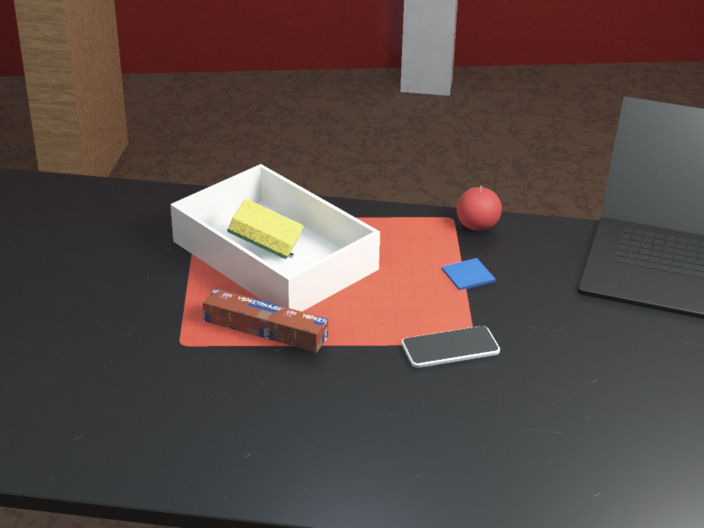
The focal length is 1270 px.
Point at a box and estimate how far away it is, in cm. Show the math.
Location: (266, 319)
Endpoints: (203, 302), (326, 337)
Apparent size = sqrt((326 - 203)^2 + (337 - 302)^2) = 128 px
Physical size: about 20.1 cm
Depth = focal length * physical size / apparent size = 1270 * 20.1 / 128 = 199.4 cm
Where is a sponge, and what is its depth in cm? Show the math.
Location: (265, 228)
Endpoints: (234, 214), (295, 242)
Apparent size = sqrt((295 - 234)^2 + (242 - 214)^2) = 67 px
Physical size: about 11.2 cm
Depth = focal length * physical size / apparent size = 1270 * 11.2 / 67 = 212.3 cm
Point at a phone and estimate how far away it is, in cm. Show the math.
Location: (450, 347)
Endpoints: (406, 353), (493, 339)
Apparent size = sqrt((493 - 406)^2 + (353 - 339)^2) = 88 px
Physical size: about 14.0 cm
Depth = focal length * physical size / apparent size = 1270 * 14.0 / 88 = 202.0 cm
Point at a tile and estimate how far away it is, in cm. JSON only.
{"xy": [468, 274], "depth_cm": 210.0}
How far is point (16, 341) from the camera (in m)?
1.946
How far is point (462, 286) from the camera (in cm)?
207.1
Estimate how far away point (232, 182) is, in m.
2.211
